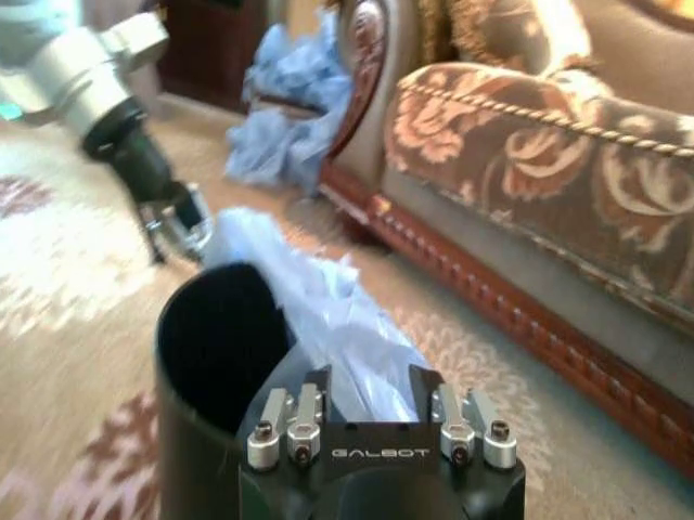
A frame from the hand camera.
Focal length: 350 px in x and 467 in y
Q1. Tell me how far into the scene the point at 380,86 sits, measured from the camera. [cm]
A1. 96.3 centimetres.

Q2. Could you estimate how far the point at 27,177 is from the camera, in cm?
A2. 93.3 centimetres.

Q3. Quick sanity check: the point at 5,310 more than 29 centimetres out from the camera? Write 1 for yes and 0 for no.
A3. 1

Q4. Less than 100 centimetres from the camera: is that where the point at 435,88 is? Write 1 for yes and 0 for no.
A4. 1

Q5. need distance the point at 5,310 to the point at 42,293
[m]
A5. 0.055 metres.

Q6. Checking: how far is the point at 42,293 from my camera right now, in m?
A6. 0.637 metres.

